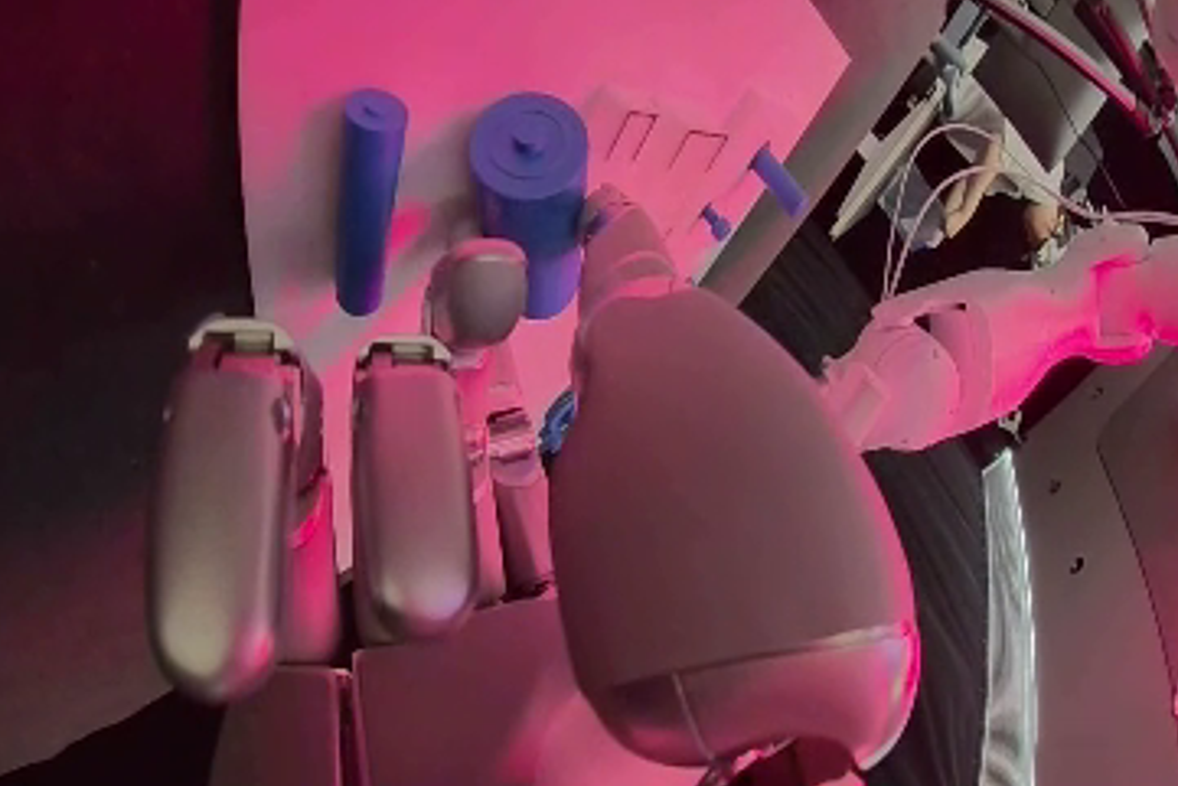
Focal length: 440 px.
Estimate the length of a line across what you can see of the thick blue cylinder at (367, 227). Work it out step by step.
Physical span: about 4.9 cm
Edges: (362, 315), (376, 93)
Span in the image = sqrt((376 - 362)^2 + (315 - 93)^2) = 222 px
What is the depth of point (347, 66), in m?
0.081
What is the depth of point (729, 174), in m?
0.265
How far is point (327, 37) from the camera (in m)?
0.074
